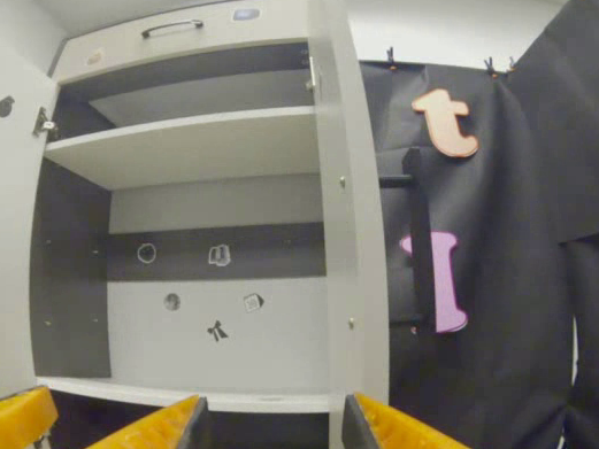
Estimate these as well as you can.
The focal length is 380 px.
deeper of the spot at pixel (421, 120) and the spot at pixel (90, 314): the spot at pixel (421, 120)
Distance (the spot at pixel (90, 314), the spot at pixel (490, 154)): 1188mm
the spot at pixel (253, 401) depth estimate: 442mm
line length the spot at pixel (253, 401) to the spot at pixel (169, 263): 421mm
